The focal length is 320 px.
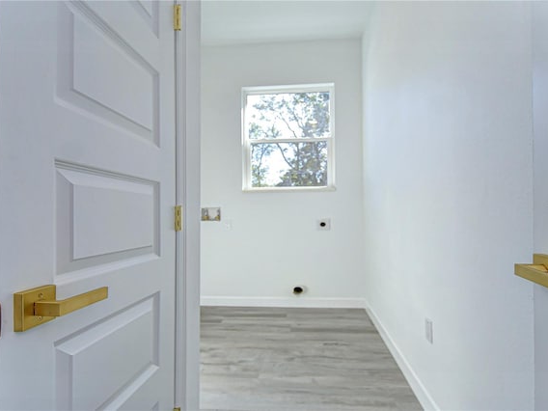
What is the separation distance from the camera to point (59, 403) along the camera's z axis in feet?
2.03

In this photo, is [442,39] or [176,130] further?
[442,39]

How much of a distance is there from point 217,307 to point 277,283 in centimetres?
68

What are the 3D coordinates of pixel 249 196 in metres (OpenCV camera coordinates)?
(-0.26, -0.10, 3.47)

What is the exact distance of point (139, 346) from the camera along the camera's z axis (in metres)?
0.92

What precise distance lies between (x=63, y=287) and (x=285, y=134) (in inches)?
120

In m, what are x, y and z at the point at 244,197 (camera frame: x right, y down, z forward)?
(-0.32, -0.09, 3.47)

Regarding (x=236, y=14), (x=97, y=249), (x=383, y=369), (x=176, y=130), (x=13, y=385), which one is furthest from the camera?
(x=236, y=14)

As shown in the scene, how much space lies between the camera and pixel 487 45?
110 centimetres

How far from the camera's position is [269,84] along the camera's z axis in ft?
11.4

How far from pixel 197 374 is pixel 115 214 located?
813 mm

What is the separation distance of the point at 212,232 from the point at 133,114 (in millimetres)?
2683

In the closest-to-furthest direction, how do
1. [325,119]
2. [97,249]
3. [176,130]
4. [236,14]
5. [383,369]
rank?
1. [97,249]
2. [176,130]
3. [383,369]
4. [236,14]
5. [325,119]

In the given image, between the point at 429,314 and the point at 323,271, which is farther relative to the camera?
the point at 323,271

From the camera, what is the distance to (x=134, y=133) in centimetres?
90

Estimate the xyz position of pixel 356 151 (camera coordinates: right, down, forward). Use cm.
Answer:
(86, -56, 339)

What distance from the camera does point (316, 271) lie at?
3410 mm

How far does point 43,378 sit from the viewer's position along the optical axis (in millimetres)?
583

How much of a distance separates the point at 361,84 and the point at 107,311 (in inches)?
129

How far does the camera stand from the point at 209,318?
306 centimetres

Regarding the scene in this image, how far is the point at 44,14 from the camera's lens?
0.59 metres

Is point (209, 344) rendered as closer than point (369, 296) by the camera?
Yes

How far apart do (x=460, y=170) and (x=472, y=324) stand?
1.92 ft
